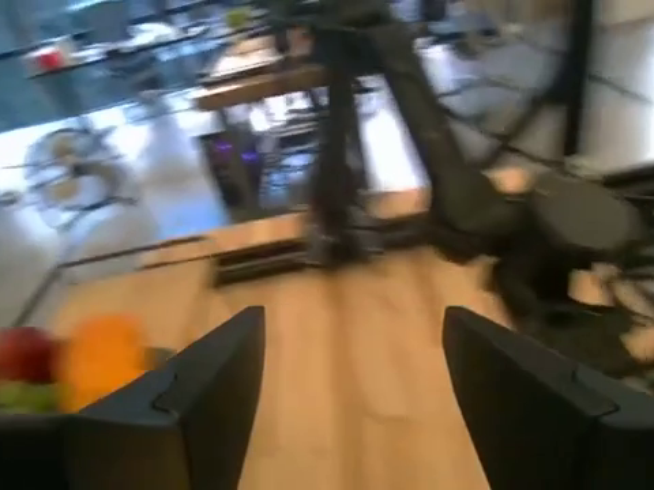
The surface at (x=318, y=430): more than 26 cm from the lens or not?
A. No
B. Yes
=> B. Yes
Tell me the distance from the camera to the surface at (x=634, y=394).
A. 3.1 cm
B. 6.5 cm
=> B. 6.5 cm
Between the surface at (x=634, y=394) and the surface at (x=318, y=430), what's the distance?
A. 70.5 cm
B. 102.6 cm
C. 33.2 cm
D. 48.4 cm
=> D. 48.4 cm
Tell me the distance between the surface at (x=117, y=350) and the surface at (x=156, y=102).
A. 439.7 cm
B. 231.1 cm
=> A. 439.7 cm
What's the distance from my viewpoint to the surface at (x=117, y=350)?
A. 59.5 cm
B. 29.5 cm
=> B. 29.5 cm
